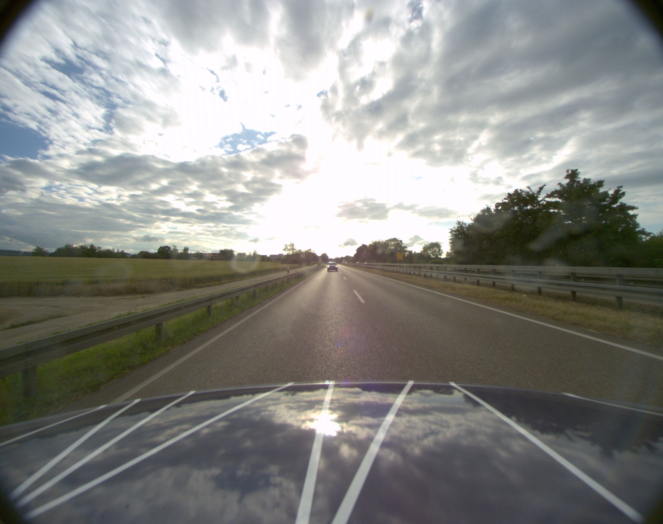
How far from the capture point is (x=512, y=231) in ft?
80.7

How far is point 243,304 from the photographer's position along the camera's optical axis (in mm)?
9592

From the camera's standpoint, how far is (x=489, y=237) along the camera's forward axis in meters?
30.8

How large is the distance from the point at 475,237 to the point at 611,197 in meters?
14.4

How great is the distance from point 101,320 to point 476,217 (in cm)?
3840

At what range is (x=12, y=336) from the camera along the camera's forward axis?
26.6 ft

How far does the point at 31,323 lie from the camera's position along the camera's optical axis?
365 inches

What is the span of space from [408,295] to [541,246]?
22141mm

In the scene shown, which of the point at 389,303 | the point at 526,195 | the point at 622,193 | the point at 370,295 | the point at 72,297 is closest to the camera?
the point at 389,303

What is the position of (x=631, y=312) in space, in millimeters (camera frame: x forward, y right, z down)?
(6904, 8874, 1400)

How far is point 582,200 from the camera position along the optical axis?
1870 centimetres

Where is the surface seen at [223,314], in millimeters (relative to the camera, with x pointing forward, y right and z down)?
(7901, -3693, 1674)

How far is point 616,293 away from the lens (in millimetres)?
6528

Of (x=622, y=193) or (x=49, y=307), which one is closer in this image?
(x=49, y=307)

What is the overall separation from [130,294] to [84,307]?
363cm

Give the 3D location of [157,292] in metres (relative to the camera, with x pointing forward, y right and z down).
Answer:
(17.79, -13.41, 2.09)

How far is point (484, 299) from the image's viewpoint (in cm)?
881

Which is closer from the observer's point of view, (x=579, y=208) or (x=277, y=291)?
(x=277, y=291)

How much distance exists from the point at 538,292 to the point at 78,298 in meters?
25.9

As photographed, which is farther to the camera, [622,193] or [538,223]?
[538,223]

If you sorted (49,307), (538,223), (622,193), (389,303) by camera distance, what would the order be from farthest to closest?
1. (538,223)
2. (622,193)
3. (49,307)
4. (389,303)

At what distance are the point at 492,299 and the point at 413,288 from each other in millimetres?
4620

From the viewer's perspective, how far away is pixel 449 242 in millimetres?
37266
